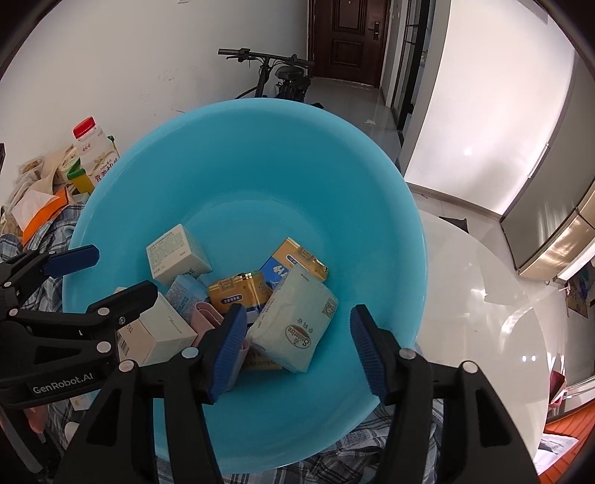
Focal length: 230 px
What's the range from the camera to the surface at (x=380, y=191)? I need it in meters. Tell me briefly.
0.147m, roughly.
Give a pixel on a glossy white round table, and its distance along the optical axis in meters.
(x=483, y=298), 0.249m
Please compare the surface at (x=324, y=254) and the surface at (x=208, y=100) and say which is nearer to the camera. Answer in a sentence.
The surface at (x=324, y=254) is closest.
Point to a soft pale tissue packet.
(x=293, y=328)
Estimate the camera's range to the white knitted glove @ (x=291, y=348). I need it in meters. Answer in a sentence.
This photo doesn't show any white knitted glove.
